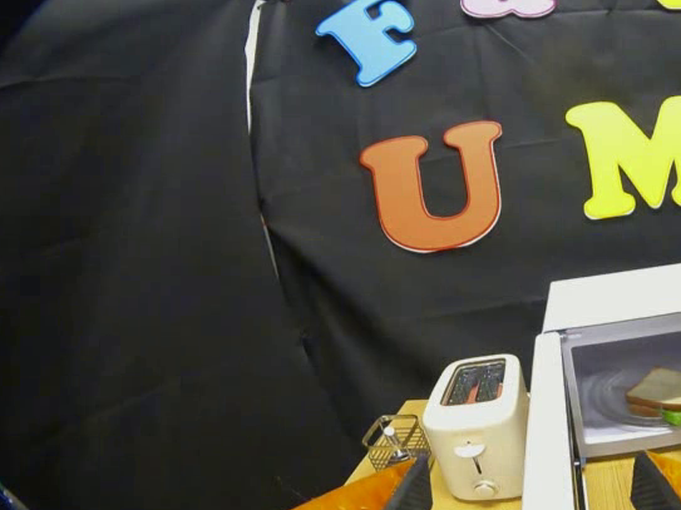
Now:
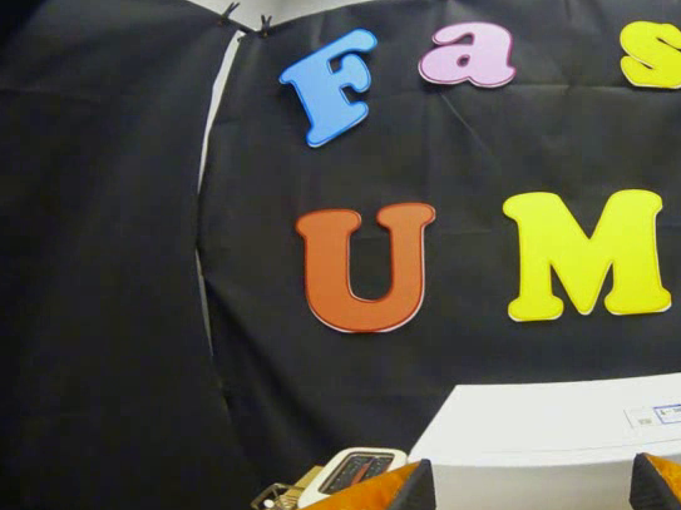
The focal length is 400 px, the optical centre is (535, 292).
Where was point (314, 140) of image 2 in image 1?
[365, 81]
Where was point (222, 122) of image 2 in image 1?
[261, 80]
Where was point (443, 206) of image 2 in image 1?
[507, 121]
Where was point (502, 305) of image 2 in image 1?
[578, 205]
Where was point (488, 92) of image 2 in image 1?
[533, 21]
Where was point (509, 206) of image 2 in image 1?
[571, 116]
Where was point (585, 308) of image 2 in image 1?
[655, 202]
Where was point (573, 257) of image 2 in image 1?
[638, 157]
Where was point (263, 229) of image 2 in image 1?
[325, 169]
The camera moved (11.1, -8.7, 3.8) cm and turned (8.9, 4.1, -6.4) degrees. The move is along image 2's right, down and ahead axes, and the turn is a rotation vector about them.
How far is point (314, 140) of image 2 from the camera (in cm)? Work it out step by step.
Same point in image 1: (365, 81)
Lens distortion: too large to triangulate
Depth by eye ≈ 72.7 cm
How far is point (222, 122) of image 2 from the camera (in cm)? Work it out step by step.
Same point in image 1: (261, 80)
Lens distortion: too large to triangulate
Depth by eye ≈ 64.7 cm
